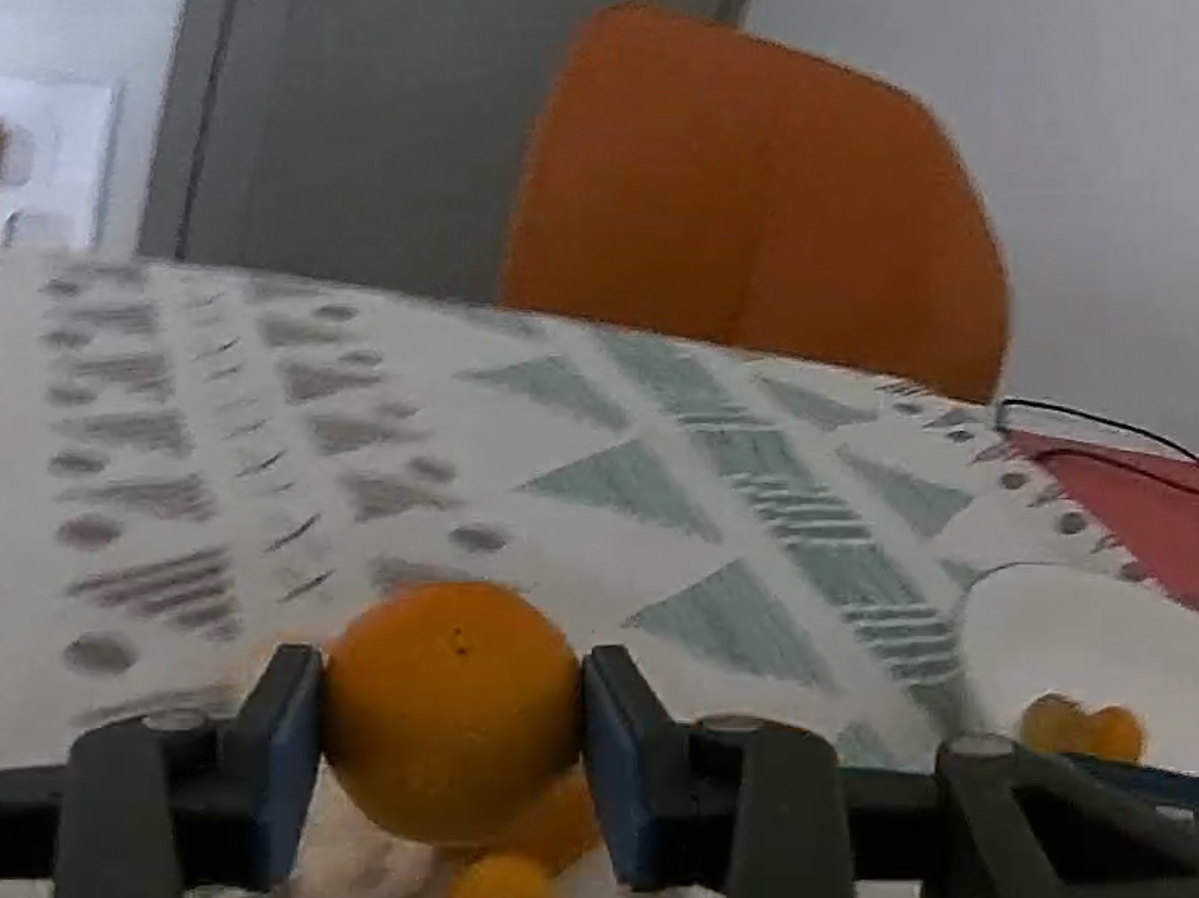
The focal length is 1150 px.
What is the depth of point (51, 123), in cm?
158.6
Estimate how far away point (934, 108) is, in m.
1.373
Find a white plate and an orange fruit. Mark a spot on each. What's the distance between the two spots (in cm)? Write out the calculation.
White plate: pixel (1044, 627), depth ≈ 38.5 cm
Orange fruit: pixel (456, 682), depth ≈ 13.2 cm
Offset across the image ≈ 22.7 cm
Depth offset = 38.5 − 13.2 = 25.3 cm
Straight-line distance = √(offset across the image² + depth offset²) = √(22.7² + 25.3²) = 34.0 cm
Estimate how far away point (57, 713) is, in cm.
26.4
